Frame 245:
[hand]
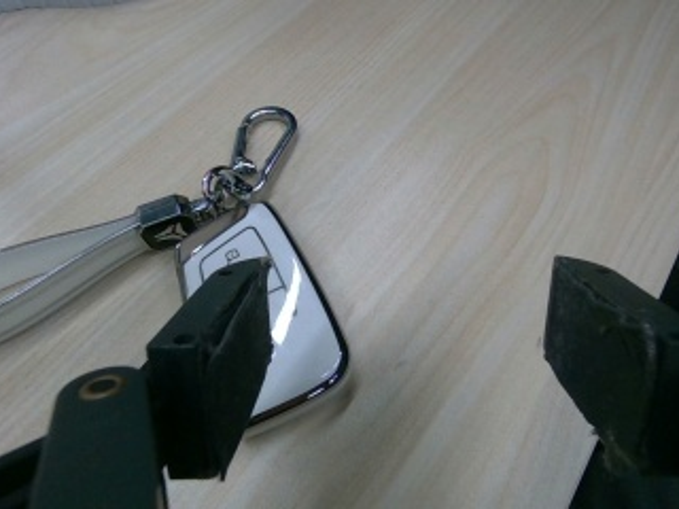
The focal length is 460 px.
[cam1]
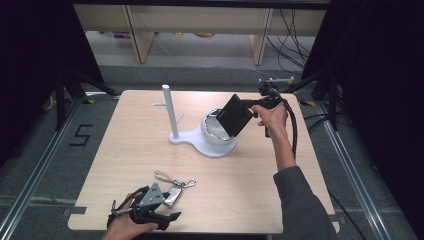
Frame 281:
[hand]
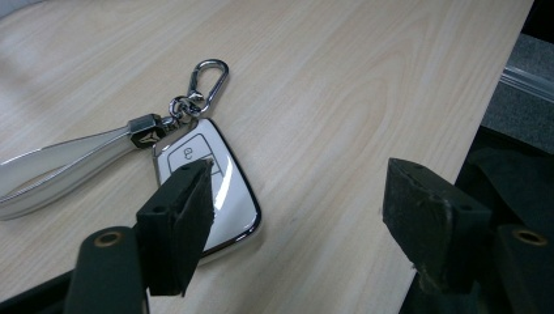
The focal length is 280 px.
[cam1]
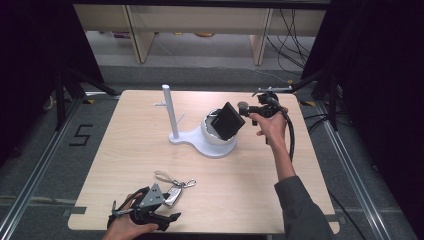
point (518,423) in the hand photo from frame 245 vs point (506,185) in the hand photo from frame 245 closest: point (518,423) in the hand photo from frame 245
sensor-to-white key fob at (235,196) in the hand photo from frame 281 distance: 0.128 m
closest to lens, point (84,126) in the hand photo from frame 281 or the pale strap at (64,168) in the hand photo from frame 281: the pale strap at (64,168) in the hand photo from frame 281
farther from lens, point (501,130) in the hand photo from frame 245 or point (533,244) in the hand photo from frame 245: point (501,130) in the hand photo from frame 245
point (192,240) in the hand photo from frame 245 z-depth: 0.151 m
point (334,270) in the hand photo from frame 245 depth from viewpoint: 0.156 m
